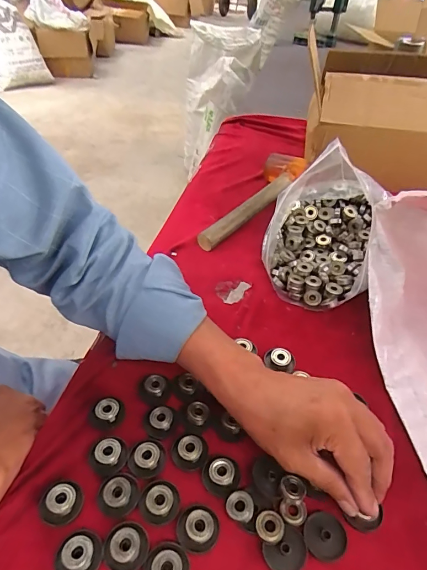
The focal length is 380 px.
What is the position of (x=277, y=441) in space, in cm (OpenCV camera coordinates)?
(4.9, 12.0, 29.1)

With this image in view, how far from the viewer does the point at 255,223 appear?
0.596 m

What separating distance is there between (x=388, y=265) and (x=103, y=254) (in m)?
0.336

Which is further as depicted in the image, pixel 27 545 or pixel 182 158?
pixel 182 158

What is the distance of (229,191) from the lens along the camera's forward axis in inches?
26.93

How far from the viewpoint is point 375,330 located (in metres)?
0.430

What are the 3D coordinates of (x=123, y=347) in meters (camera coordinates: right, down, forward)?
(-0.087, 0.061, 0.367)

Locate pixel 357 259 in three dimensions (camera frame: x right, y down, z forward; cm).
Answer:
(20.2, -3.6, 53.3)

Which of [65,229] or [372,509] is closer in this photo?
[372,509]

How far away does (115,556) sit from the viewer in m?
0.274

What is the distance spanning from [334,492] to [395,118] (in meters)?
0.741

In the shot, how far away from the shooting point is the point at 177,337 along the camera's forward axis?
33.8 cm

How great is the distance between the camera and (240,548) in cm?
28.8

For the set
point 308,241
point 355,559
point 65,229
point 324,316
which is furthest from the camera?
point 308,241

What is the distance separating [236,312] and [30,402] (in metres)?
0.246

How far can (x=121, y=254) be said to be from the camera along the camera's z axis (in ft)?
1.199

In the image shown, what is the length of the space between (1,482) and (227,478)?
0.176 metres

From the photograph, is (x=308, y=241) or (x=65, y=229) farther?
(x=308, y=241)

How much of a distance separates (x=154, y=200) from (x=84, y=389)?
1.827m

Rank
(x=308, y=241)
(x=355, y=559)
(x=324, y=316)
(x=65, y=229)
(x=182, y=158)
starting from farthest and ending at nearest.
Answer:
(x=182, y=158) > (x=308, y=241) > (x=324, y=316) > (x=65, y=229) > (x=355, y=559)

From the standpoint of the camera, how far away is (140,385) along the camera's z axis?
1.271ft

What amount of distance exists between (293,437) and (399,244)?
33.6 cm

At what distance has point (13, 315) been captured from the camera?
1381mm
